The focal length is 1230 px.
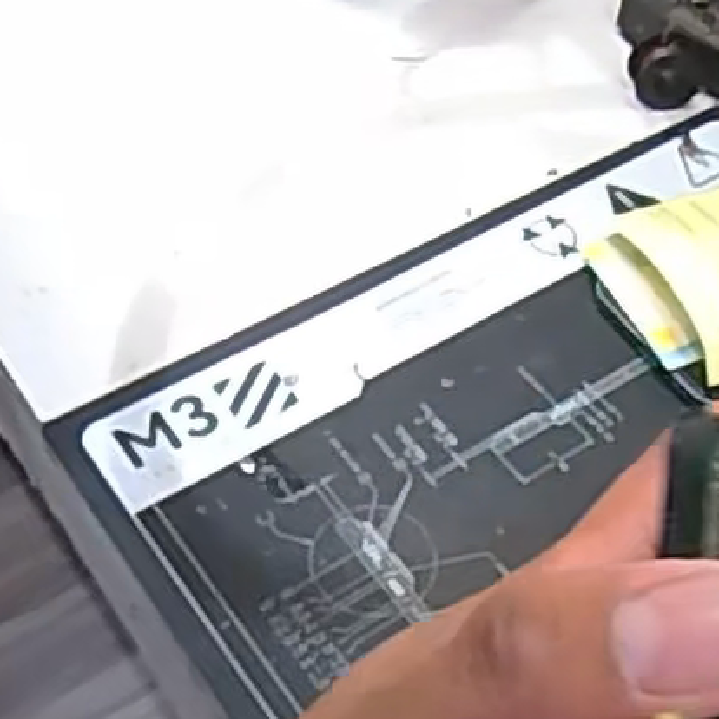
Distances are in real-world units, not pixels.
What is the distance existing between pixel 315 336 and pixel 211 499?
81 mm

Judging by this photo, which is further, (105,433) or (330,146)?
(330,146)

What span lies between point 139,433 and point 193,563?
0.192 ft

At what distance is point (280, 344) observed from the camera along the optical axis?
0.472 m

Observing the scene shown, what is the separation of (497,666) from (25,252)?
540 mm

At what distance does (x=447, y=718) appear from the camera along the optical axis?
16.3cm

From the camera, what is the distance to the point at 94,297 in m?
0.666

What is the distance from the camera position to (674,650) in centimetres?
15.1

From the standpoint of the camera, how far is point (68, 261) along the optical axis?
25.90 inches

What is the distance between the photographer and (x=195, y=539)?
1.379ft

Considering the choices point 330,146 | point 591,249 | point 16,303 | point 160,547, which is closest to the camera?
point 160,547

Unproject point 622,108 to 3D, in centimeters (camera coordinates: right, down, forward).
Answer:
(12.2, -11.6, 56.4)

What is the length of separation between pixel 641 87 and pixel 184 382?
0.838 ft

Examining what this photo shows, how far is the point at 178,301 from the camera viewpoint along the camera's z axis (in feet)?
2.189

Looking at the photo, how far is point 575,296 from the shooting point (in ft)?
1.590

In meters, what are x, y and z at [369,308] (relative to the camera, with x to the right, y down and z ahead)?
(0.004, -0.020, 0.487)

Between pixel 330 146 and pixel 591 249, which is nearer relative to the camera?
pixel 591 249

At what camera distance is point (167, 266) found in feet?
2.194

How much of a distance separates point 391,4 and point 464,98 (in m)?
0.075

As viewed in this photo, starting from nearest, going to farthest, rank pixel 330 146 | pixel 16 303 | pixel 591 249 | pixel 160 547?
pixel 160 547 < pixel 591 249 < pixel 330 146 < pixel 16 303

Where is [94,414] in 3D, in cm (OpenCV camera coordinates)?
(-9.3, 2.0, 45.1)

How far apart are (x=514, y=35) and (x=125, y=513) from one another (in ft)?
1.041
